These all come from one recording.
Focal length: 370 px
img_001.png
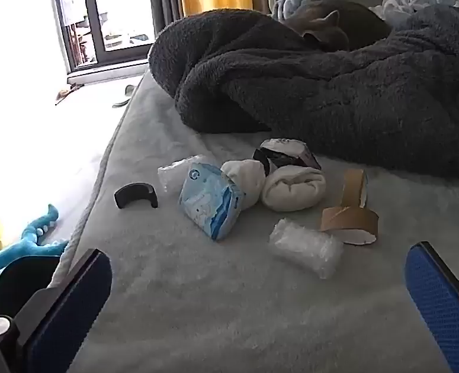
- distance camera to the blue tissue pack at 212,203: 14.2 inches
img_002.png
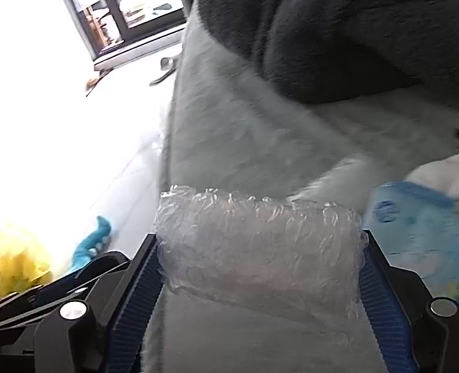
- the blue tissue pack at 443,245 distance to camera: 5.7 inches
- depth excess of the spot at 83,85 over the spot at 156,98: 18.8 inches
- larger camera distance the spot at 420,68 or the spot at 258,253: The spot at 420,68
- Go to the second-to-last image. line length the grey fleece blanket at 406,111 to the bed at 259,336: 12.9 inches
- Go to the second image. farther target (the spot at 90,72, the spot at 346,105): The spot at 90,72
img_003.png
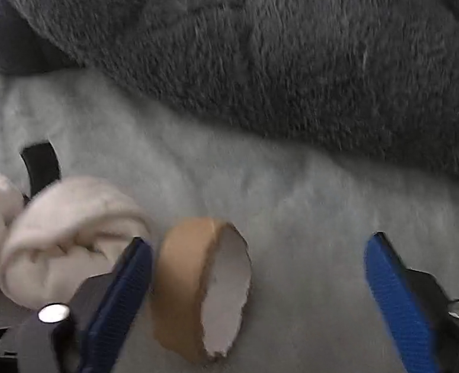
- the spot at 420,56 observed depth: 6.2 inches
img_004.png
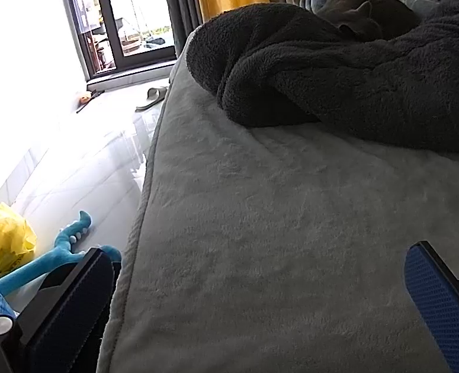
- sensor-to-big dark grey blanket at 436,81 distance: 16.4 inches
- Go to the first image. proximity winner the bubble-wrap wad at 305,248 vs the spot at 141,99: The bubble-wrap wad at 305,248
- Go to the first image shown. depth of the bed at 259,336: 10.3 inches
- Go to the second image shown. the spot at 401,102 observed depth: 12.0 inches
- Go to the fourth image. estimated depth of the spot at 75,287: 3.7 inches
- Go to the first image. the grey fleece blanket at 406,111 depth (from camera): 16.3 inches
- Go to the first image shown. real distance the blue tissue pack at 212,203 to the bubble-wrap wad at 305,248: 4.2 inches
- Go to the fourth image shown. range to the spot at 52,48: 77.0 inches
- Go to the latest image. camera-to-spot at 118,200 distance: 49.7 inches
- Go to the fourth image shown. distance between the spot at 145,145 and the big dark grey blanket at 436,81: 52.3 inches
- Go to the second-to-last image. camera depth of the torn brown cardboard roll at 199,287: 4.4 inches
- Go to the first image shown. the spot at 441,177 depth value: 16.0 inches
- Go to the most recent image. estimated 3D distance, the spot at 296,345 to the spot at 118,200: 43.7 inches
